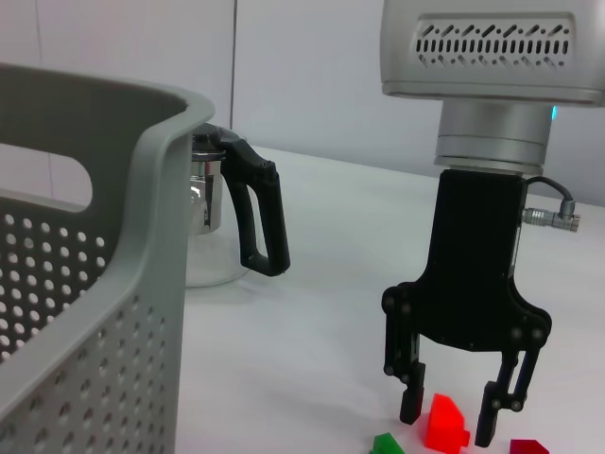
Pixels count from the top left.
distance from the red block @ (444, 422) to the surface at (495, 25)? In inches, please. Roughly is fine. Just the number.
8
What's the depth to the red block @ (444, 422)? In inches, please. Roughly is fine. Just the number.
13
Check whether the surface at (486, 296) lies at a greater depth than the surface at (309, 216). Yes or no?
No
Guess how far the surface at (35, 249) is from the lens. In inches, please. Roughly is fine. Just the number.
11
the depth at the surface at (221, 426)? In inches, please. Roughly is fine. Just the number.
13
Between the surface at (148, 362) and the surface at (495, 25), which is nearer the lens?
surface at (148, 362)
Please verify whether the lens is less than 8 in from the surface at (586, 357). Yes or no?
No
